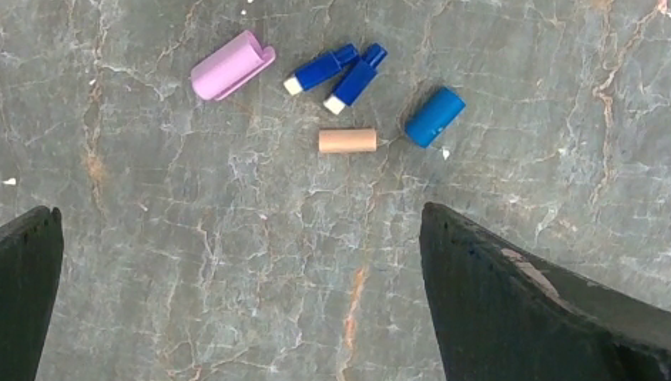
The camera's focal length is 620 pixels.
- depth from camera for pixel (168, 44)
Tell me briefly.
- Approximately 325 mm.
- Pixel (393, 42) or pixel (94, 324): which one is nearer the camera? Tell me briefly.
- Looks like pixel (393, 42).
- please estimate depth for pixel (217, 257)
Tell me briefly.
- That's 366 mm.
- How far back from the lens is pixel (177, 7)? Tell me briefly.
- It's about 318 mm away.
- Please report the distance between the lens and pixel (549, 146). Tell me briefly.
- That's 338 mm.
